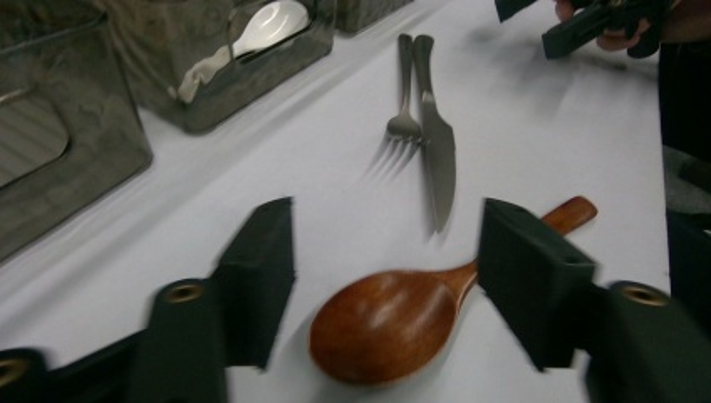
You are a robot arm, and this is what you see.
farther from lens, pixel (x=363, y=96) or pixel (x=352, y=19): pixel (x=352, y=19)
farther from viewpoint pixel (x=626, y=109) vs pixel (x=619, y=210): pixel (x=626, y=109)
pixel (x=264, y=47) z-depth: 22.7 cm
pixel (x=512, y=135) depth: 26.6 cm
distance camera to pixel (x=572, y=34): 26.4 cm
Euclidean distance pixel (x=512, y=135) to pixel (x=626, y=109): 13.3 cm
